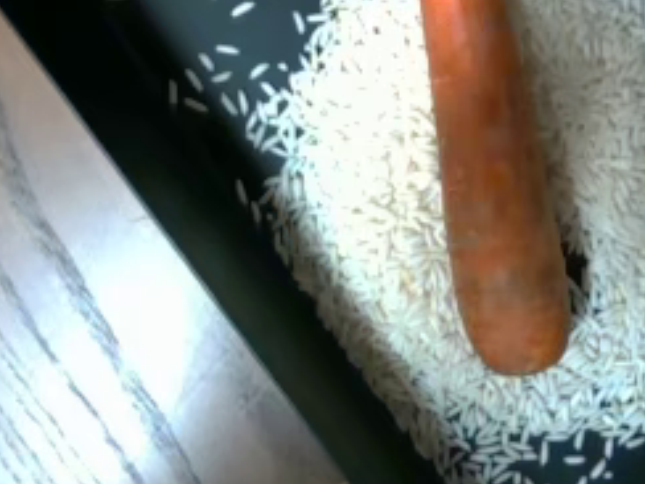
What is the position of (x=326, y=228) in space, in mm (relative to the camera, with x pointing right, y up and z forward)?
(1, 4, 238)

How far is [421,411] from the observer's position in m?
0.244

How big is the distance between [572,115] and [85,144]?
134 millimetres

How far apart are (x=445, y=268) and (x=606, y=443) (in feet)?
0.226

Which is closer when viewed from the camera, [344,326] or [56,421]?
[344,326]

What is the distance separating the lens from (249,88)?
0.234 metres

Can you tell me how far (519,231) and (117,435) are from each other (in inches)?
5.39

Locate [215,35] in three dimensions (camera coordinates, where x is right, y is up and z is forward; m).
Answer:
(-0.028, 0.055, 0.233)

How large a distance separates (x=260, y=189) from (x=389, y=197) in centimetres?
3.6

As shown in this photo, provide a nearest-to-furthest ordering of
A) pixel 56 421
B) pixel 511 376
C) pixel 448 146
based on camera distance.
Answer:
pixel 448 146 → pixel 511 376 → pixel 56 421

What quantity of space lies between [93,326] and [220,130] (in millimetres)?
71

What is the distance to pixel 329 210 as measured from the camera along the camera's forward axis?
0.237 meters

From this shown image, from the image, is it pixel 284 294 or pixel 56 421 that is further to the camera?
pixel 56 421

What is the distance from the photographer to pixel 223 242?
232 mm

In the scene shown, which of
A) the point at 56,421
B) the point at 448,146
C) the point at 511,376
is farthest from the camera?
the point at 56,421

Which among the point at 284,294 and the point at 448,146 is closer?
the point at 448,146

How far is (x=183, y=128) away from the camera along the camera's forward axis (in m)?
0.238

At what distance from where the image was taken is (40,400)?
263mm

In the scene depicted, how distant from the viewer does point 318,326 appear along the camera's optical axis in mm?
243

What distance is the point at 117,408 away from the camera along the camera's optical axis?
0.260 metres

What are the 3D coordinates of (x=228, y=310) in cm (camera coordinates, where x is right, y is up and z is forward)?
(-2.3, -1.7, 21.7)

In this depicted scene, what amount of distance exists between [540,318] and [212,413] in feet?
0.339

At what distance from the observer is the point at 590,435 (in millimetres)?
240
